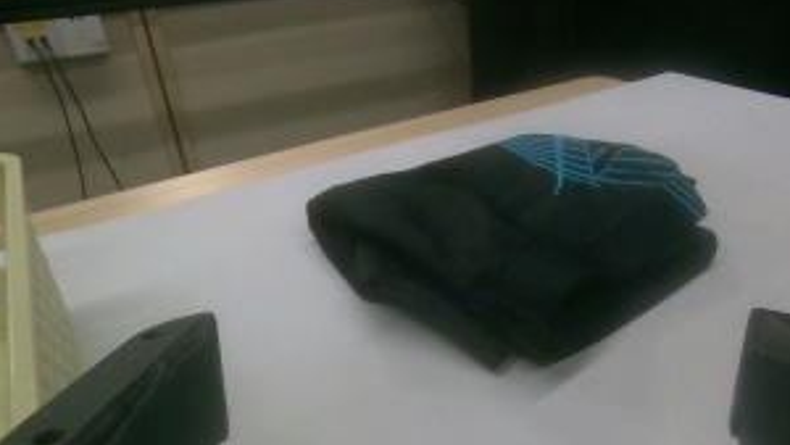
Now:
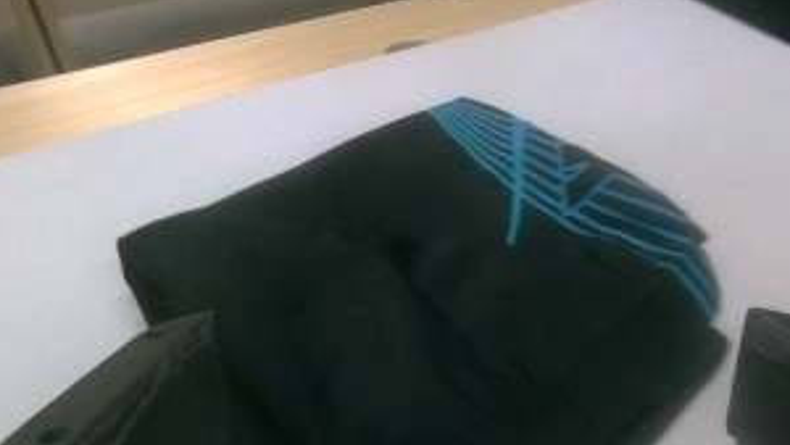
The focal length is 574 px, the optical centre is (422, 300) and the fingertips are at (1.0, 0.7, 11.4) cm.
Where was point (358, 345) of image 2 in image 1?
[460, 224]
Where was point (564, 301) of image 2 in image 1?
[591, 212]
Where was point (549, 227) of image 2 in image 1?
[581, 187]
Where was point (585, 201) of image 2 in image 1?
[606, 169]
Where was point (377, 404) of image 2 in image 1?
[473, 243]
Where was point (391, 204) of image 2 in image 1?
[475, 182]
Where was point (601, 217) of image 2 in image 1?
[616, 175]
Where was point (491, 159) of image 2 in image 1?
[540, 160]
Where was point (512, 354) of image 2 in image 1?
[557, 234]
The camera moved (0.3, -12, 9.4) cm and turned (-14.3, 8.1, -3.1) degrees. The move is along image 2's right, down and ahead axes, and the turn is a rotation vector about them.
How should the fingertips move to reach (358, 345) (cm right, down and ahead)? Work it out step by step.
Match in image 1: (460, 224)
Lens distortion: small
With the camera's turn undone = (460, 224) rotated by (14.3, -8.1, 3.1) degrees = (387, 70)
Shift in y = 70 − 345 = -275 px
Pixels from centre = 70 − 300 = -230 px
Depth = (focal length × move down − pixels from centre × move ahead) ÷ shift = (574 × (-12) − (-230) × 9.4) ÷ (-275) = (-6888 − (-2162)) ÷ (-275) = -4726 ÷ (-275) = 17.2 cm
Right of the camera = (x − centre x) × depth ÷ focal length = (358 − 422) × 17.2 ÷ 574 = -1.9 cm
Down from the camera = (y − centre y) × depth ÷ focal length = (345 − 300) × 17.2 ÷ 574 = 1.3 cm
Offset = (right, down, depth) − fingertips = (-1.9, 1.3, 17.2) − (1.0, 0.7, 11.4) = (-2.9, 0.6, 5.8) cm
Between the fingers? no
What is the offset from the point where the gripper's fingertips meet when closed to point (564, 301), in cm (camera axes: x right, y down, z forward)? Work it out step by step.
Match in image 1: (591, 212)
Lens distortion: small
With the camera's turn undone = (591, 212) rotated by (14.3, -8.1, 3.1) degrees = (523, 69)
Shift in y = 69 − 301 = -232 px
Pixels from centre = 69 − 300 = -231 px
Depth = (focal length × move down − pixels from centre × move ahead) ÷ shift = (574 × (-12) − (-231) × 9.4) ÷ (-232) = (-6888 − (-2171.4)) ÷ (-232) = -4716.6 ÷ (-232) = 20.3 cm
Right of the camera = (x − centre x) × depth ÷ focal length = (564 − 422) × 20.3 ÷ 574 = 5.0 cm
Down from the camera = (y − centre y) × depth ÷ focal length = (301 − 300) × 20.3 ÷ 574 = 0.0 cm
Offset = (right, down, depth) − fingertips = (5.0, 0.0, 20.3) − (1.0, 0.7, 11.4) = (4.0, -0.7, 8.9) cm
Between the fingers? no
